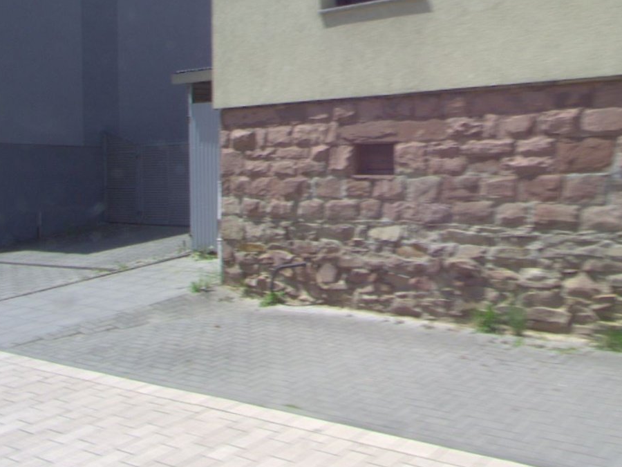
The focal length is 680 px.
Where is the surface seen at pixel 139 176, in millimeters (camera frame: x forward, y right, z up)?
(13855, -3288, 1091)

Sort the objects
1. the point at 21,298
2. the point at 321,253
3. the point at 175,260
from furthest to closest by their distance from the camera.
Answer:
the point at 175,260 > the point at 21,298 > the point at 321,253

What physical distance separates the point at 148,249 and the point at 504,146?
6.78 m

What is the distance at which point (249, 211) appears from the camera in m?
7.69

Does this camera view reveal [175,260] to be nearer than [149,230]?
Yes

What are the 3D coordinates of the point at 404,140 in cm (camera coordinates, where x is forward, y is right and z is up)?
(633, 89, 84)

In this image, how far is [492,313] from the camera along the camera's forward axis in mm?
5801

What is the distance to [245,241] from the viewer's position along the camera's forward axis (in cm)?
779

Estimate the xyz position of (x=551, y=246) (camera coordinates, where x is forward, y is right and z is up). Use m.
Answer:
(5.47, 2.01, -0.11)

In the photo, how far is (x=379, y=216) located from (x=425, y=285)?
81cm

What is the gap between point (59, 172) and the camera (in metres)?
14.0

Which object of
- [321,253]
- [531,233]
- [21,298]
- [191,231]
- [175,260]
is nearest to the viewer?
[531,233]

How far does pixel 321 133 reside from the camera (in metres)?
6.93

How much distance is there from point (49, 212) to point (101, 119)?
2098 mm

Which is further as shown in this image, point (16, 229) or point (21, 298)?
point (16, 229)

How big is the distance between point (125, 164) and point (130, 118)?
129cm

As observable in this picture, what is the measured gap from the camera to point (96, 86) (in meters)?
14.5

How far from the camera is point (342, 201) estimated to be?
22.5 feet

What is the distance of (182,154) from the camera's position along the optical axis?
13.1 meters

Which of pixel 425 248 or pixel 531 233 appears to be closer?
pixel 531 233

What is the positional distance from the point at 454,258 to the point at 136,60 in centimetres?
1102

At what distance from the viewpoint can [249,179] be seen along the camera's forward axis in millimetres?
7632

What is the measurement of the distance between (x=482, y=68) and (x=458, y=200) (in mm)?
1144
